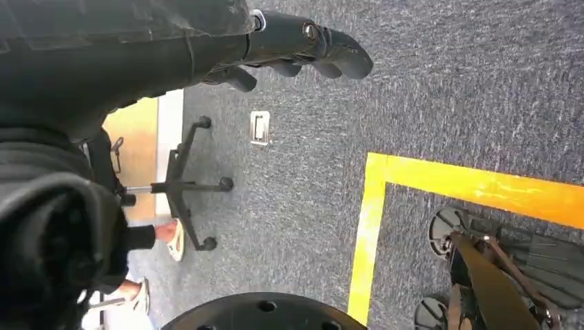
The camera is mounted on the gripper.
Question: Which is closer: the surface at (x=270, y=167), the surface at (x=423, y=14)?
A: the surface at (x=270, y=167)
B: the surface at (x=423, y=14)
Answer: B

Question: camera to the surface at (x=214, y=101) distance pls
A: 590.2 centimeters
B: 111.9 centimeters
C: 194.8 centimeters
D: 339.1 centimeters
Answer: B

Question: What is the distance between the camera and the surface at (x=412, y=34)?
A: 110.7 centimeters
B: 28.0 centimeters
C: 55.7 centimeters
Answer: C

